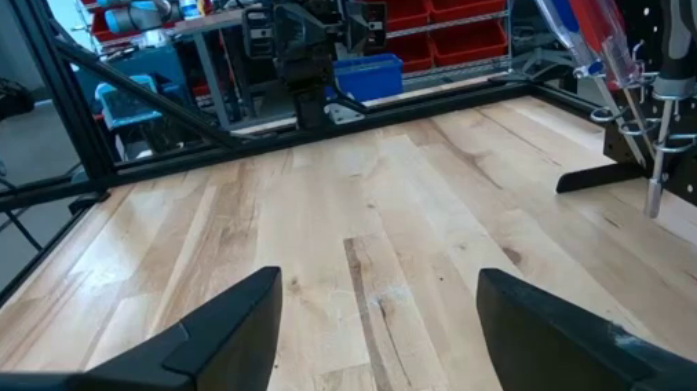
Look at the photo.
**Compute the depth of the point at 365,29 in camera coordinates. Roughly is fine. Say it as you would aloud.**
five hundred thirty millimetres

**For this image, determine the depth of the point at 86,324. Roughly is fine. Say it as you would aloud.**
three hundred ninety-three millimetres

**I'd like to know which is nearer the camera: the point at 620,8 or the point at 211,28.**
the point at 620,8

